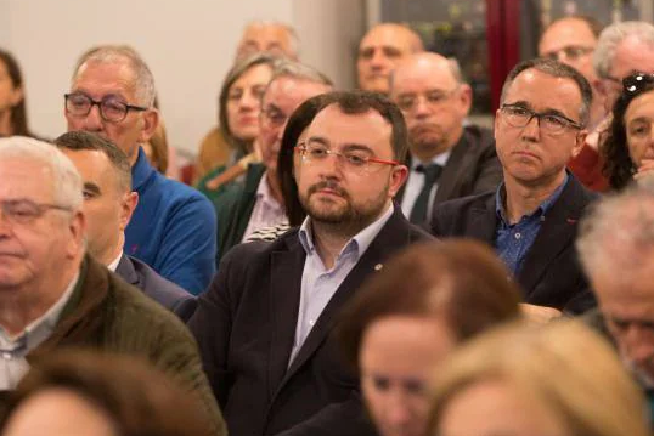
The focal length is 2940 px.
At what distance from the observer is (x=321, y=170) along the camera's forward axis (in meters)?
6.22

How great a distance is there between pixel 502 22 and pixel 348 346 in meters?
8.75

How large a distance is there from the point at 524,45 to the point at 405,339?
9036 millimetres

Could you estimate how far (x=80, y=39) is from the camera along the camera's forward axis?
40.0ft

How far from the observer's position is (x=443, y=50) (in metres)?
13.1

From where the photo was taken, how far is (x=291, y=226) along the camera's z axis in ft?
23.2

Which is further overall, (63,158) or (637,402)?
(63,158)

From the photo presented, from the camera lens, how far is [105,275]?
5.17 meters

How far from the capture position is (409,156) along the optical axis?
29.5 ft

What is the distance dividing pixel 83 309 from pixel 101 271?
142 millimetres

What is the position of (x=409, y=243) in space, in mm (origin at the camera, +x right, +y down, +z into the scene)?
(170, 53, 6093)

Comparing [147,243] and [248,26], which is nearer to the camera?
[147,243]

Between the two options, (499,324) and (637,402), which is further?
(499,324)

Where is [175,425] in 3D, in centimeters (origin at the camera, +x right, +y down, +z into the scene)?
(-17, 23, 329)

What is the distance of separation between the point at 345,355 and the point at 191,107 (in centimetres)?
812

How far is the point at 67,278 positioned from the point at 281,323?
940mm

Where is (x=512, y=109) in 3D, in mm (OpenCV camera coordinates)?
(440, -257, 6974)

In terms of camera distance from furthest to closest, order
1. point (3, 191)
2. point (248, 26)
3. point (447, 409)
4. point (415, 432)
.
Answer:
point (248, 26) → point (3, 191) → point (415, 432) → point (447, 409)

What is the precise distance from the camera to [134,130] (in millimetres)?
8015

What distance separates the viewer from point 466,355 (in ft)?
10.6

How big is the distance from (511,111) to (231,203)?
1541 mm

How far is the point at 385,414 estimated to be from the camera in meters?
3.79

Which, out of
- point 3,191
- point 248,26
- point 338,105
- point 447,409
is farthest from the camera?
point 248,26
